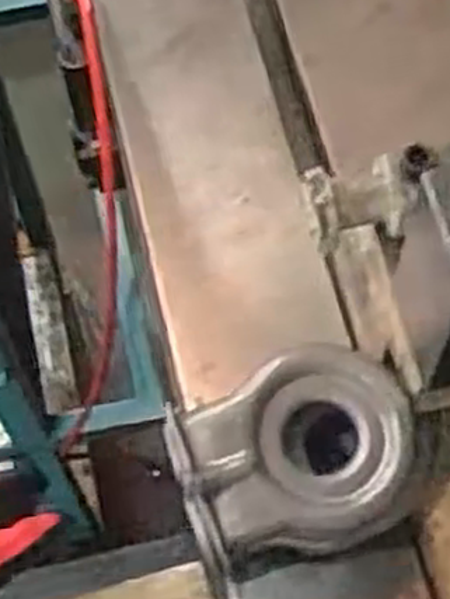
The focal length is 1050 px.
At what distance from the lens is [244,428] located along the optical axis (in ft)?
1.76

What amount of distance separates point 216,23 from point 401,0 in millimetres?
141

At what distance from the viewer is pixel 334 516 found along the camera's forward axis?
52.4 centimetres

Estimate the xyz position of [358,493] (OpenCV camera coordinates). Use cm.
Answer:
(6.7, 9.8, 52.3)

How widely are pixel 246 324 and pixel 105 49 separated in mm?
244

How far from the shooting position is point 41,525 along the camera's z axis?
0.58 metres

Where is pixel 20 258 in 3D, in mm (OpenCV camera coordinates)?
(-322, -63, 1646)

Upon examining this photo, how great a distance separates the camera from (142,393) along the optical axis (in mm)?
1087

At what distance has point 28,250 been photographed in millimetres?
1652

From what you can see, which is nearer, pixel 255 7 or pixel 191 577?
pixel 191 577

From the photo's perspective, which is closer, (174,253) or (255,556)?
(255,556)

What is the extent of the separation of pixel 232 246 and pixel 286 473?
20.6 centimetres

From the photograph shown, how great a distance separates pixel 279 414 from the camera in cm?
53.7

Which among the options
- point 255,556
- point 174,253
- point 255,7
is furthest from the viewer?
point 255,7

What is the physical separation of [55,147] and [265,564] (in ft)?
4.40

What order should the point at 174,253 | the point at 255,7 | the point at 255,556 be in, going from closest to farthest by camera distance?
1. the point at 255,556
2. the point at 174,253
3. the point at 255,7

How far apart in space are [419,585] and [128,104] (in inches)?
15.35

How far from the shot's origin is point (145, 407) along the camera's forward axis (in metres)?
1.07

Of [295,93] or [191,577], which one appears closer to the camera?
[191,577]

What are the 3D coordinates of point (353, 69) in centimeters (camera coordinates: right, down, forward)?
(9.9, -17.6, 81.7)

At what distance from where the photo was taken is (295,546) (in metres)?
0.58

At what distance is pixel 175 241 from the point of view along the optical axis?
0.70 meters
